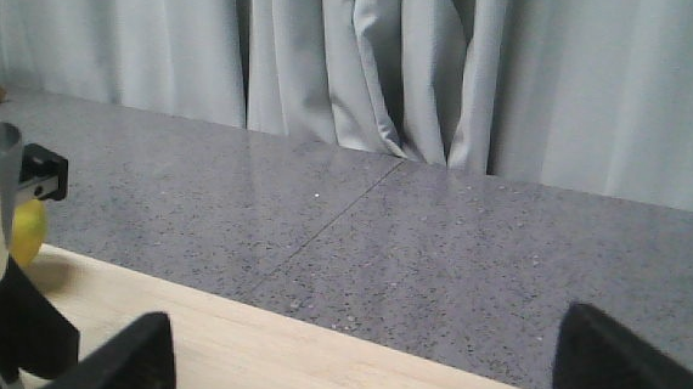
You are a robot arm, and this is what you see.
Along where the gripper points, the separation between its tips and the lemon is 19.4cm.
Seen from the wrist camera, the lemon is offset from the fingertips by 18.0cm left.
